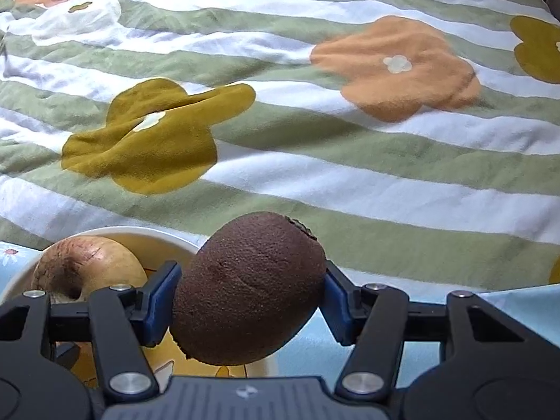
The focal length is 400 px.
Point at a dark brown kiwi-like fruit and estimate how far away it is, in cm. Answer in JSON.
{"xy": [250, 288], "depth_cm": 11.3}
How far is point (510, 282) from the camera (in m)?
0.376
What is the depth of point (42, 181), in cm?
54.3
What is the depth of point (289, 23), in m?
0.699
